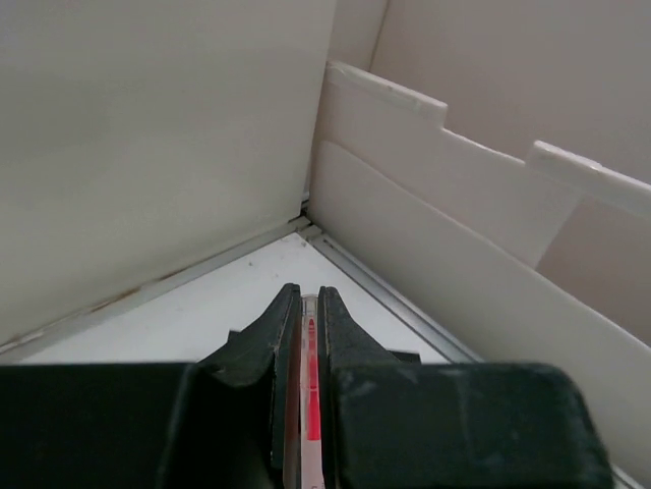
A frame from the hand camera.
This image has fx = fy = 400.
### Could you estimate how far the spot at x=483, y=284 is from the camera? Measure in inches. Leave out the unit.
22.0

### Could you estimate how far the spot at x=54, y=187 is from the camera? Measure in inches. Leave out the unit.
15.6

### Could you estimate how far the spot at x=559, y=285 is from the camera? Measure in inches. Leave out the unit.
19.4

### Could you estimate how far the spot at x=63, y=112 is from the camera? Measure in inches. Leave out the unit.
14.3

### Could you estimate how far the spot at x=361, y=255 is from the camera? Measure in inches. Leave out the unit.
27.6

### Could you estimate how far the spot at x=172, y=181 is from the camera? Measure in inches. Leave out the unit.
19.6

